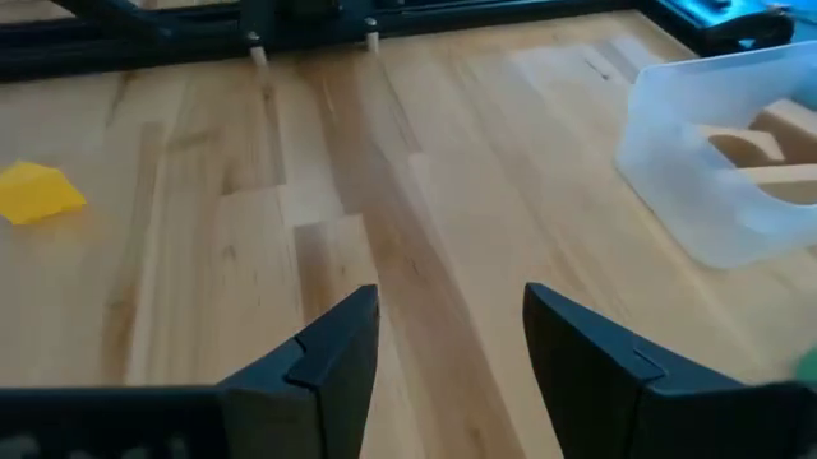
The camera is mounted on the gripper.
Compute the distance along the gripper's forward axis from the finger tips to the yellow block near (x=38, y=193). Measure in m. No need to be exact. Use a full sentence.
The yellow block near (x=38, y=193) lies ahead of the gripper tips, along the gripper axis, by 0.15 metres.

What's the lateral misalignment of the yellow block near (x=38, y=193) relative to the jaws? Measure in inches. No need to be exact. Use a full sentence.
The left/right displacement of the yellow block near (x=38, y=193) relative to the tool tip is 10 inches to the left.

